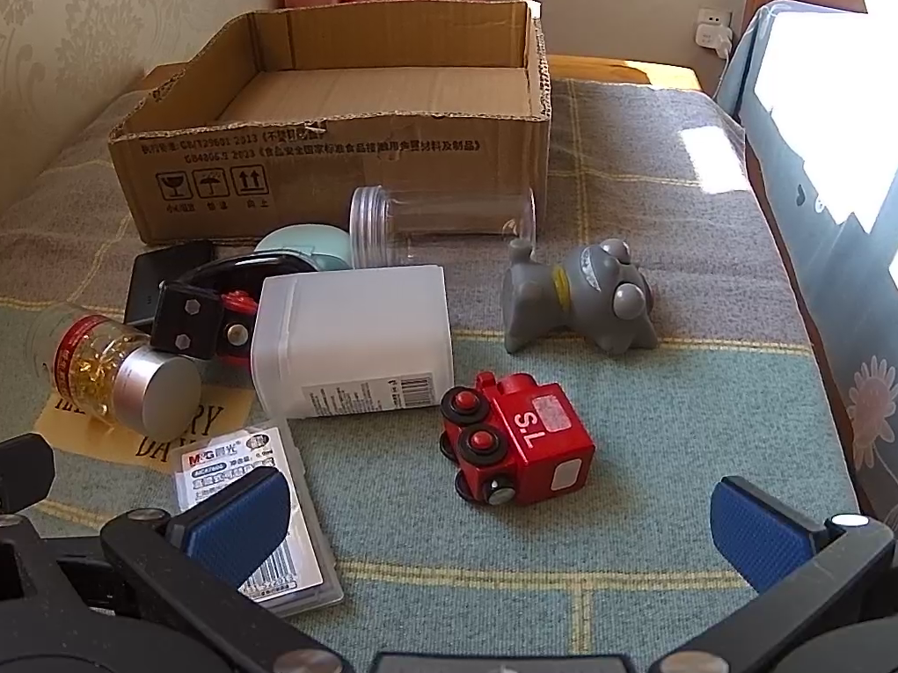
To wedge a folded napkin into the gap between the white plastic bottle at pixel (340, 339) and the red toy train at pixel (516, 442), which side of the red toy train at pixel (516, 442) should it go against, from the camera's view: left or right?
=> Left.
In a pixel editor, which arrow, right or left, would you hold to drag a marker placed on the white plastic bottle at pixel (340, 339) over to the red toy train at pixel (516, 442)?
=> Right.
